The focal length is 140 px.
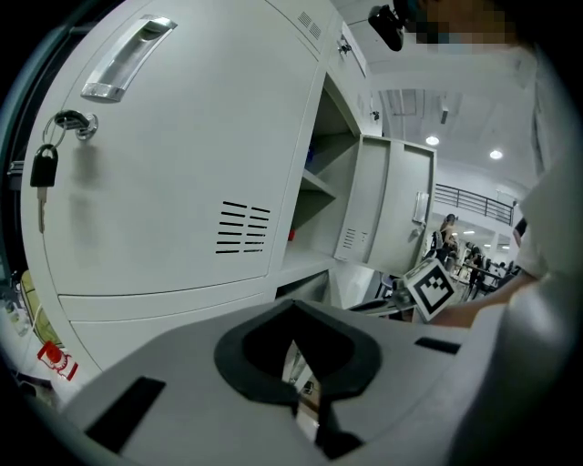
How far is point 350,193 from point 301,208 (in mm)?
209

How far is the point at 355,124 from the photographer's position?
34.0 cm

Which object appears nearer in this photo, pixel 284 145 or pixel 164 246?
pixel 164 246

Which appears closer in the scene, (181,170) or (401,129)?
(181,170)

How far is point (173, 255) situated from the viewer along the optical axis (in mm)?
107

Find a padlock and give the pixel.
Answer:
(41, 167)

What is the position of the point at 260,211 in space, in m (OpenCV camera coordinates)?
(-0.042, -0.026, 0.172)

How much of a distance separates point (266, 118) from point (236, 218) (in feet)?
0.422

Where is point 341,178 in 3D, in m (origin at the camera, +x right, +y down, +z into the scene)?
(0.166, -0.186, 0.446)

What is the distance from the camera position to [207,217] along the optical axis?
0.125 metres

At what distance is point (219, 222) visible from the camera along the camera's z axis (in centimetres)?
13.6

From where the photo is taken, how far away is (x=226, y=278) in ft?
0.516

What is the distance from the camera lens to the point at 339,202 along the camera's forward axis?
450 millimetres

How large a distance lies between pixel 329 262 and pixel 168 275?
0.373 meters

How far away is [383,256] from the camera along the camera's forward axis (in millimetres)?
373

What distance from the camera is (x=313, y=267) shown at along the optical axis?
0.323 m

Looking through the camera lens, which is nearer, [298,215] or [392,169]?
[392,169]

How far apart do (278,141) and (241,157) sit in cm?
6.0
